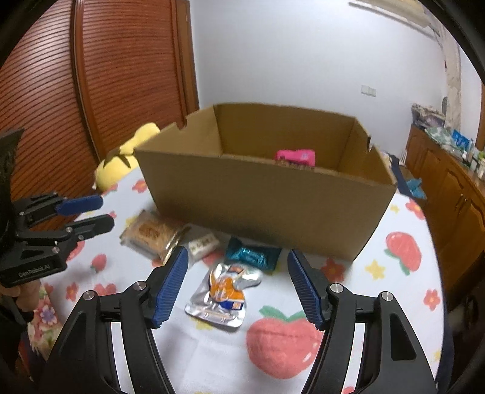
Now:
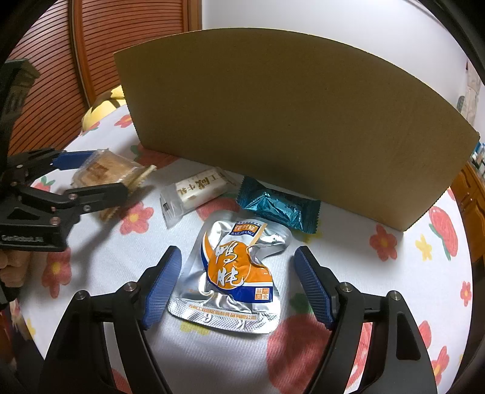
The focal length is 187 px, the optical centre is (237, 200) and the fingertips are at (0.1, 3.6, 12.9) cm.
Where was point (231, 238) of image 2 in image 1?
[226, 274]
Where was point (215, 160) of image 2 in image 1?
[211, 224]
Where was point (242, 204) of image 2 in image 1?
[228, 255]
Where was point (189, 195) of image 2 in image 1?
[197, 251]
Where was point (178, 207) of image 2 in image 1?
[191, 258]
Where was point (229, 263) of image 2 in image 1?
[222, 287]
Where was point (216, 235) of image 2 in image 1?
[218, 272]
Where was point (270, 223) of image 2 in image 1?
[248, 266]
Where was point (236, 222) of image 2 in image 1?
[230, 265]
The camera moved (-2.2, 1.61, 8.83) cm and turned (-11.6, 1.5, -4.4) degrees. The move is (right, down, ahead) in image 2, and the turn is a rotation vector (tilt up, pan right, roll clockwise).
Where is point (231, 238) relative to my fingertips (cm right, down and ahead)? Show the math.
Same point in image 1: (226, 274)
Lens distortion: too large to triangulate
Depth by eye ~ 11.7 cm
Right of the camera = (x - centre x) * depth / focal length = (231 - 237) * 11.7 / 187 = -0.4 cm
Down from the camera = (y - centre y) * depth / focal length = (238 - 200) * 11.7 / 187 = 2.4 cm
Offset = (right, down, depth) - fingertips = (-0.4, 2.4, 11.7) - (0.1, 3.6, 12.9) = (-0.5, -1.2, -1.2) cm
Is that point where the fingertips would close? maybe
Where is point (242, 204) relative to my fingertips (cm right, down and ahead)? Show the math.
Same point in image 1: (228, 255)
Lens distortion: small
Corrected for the turn = (228, 255) rotated by (11.6, -1.5, 4.4) degrees = (221, 215)
Shift in x = 221 - 242 = -21 px
Pixels from centre = 221 - 237 = -16 px
Depth = (focal length * move right - pixels from centre * move ahead) / shift = (187 * (-2.2) - (-16) * 8.83) / (-21) = (-411.4 - (-141.28)) / (-21) = -270.12 / (-21) = 12.9 cm
Right of the camera = (x - centre x) * depth / focal length = (242 - 237) * 12.9 / 187 = 0.3 cm
Down from the camera = (y - centre y) * depth / focal length = (204 - 200) * 12.9 / 187 = 0.3 cm
Offset = (right, down, depth) - fingertips = (0.3, 0.3, 12.9) - (0.1, 3.6, 12.9) = (0.2, -3.3, 0.0) cm
Is that point where the fingertips would close? no
